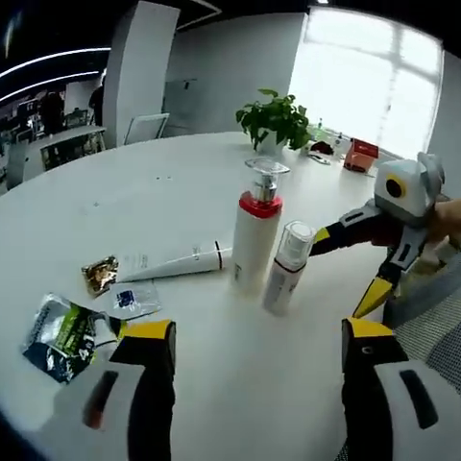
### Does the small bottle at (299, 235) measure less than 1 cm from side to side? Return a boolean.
false

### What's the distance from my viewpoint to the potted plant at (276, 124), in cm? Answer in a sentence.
I'd say 83 cm.

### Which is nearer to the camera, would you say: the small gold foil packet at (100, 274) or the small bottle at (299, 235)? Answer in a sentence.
It looks like the small bottle is nearer.

